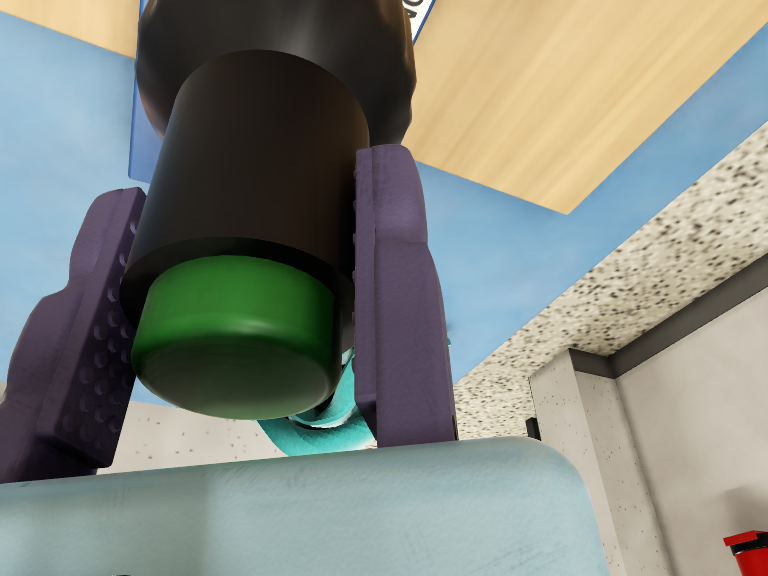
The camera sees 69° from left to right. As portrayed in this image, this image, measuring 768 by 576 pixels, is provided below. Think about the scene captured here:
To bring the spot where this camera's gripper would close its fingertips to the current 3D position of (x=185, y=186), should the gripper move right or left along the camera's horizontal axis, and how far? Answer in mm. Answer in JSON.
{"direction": "left", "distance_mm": 29}

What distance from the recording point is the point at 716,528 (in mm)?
1647

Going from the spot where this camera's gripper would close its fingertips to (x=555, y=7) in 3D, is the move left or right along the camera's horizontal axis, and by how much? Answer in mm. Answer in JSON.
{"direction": "right", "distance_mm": 72}

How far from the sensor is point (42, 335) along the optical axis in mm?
95

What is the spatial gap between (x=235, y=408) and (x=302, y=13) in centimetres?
8.3

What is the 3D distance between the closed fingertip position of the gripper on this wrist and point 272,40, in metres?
0.04

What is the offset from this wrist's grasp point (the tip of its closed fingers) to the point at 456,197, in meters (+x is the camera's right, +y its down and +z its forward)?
(0.046, -0.028, 0.196)

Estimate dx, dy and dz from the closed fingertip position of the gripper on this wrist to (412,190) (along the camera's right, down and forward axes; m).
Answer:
(0.010, 0.005, -0.016)

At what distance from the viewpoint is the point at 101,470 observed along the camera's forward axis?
1231mm

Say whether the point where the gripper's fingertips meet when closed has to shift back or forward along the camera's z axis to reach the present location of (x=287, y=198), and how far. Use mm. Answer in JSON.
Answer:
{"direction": "back", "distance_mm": 22}

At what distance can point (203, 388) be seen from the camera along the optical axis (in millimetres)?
97

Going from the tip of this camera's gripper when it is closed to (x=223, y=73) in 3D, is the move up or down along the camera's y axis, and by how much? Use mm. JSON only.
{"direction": "up", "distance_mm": 21}

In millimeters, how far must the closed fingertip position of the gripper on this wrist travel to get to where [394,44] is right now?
38

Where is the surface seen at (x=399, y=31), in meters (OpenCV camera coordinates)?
(0.004, -0.061, 0.133)

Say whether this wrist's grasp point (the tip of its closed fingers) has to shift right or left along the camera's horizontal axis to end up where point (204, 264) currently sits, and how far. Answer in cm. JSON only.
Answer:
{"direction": "left", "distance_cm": 2.4}

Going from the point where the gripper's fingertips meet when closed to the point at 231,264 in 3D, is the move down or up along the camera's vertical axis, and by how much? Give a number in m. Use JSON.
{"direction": "down", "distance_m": 0.019}

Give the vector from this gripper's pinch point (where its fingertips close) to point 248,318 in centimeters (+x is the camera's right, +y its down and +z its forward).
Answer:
(-1.6, 2.8, -3.3)

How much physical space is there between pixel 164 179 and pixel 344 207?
0.108 feet

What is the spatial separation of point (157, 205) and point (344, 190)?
3.4 centimetres

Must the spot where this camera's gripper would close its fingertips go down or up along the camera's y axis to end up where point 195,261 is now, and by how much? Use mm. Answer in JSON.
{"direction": "down", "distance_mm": 19}
